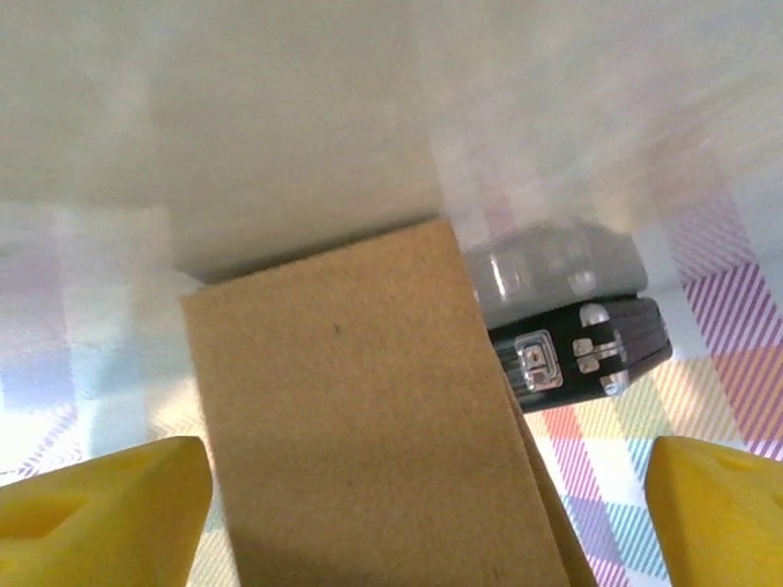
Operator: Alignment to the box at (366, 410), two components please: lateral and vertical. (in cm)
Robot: Left 1 centimeter; up 2 centimeters.
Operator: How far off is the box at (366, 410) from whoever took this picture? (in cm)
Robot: 7 centimeters.
